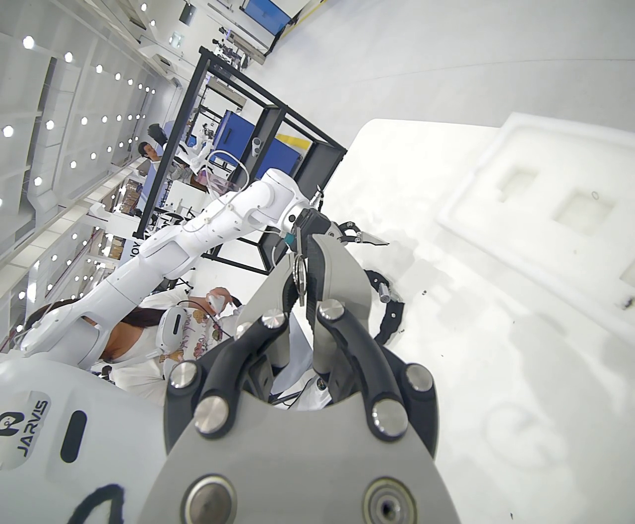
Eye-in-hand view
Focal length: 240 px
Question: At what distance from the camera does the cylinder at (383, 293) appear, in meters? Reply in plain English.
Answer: The distance between the lens and the cylinder at (383, 293) is 0.45 m.

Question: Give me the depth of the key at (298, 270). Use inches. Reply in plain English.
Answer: Looking through the camera, the key at (298, 270) is about 4 in away.

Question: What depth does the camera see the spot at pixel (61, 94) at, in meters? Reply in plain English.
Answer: The spot at pixel (61, 94) lies at roughly 3.62 m from the camera.

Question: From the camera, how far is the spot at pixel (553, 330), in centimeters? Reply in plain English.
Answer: Seen from the camera, the spot at pixel (553, 330) lies at a depth of 27 cm.

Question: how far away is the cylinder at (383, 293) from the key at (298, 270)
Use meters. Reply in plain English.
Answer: Taking depth into account, the key at (298, 270) and the cylinder at (383, 293) are 0.37 m apart.

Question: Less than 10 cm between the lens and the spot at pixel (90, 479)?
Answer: no

